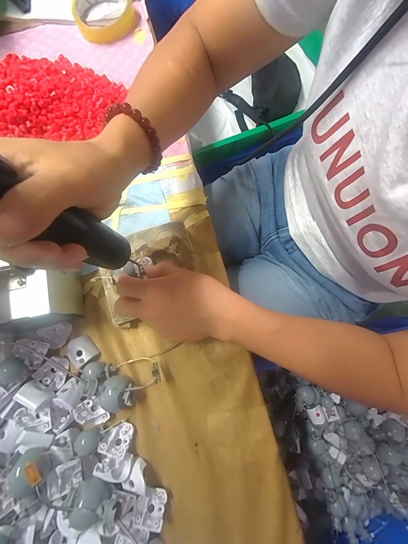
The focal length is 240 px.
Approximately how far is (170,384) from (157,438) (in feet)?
0.19

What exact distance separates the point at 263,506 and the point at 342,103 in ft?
1.31

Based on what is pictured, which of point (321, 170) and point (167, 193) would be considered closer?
point (321, 170)

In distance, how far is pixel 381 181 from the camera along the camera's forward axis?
16.1 centimetres

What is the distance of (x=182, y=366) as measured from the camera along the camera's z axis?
0.967 ft

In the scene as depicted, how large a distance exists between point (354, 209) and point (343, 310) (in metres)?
0.23

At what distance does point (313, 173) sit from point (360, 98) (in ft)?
0.24

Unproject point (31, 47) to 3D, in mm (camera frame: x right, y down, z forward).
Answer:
(-283, -367, 396)

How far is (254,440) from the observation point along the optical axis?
0.28 meters

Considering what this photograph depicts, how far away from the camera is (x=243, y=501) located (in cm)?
27.1

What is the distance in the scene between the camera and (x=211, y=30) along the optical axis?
220mm

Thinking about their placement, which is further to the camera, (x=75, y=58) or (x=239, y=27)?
(x=75, y=58)

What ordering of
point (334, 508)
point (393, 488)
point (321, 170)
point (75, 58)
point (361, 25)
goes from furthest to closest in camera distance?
point (393, 488) → point (334, 508) → point (75, 58) → point (321, 170) → point (361, 25)

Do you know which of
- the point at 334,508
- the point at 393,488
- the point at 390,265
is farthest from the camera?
the point at 393,488

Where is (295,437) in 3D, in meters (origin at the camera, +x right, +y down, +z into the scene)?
(0.184, 0.334, 0.490)

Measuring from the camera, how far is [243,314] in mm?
227

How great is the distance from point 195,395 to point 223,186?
31.2 centimetres

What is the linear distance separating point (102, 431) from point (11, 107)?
16.98 inches

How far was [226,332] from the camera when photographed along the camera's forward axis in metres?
0.23

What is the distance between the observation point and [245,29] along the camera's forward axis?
21.3 centimetres

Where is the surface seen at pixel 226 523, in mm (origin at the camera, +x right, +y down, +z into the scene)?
(25, 279, 268)

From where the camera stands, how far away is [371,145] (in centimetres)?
16.9

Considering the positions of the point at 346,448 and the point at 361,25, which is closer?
the point at 361,25
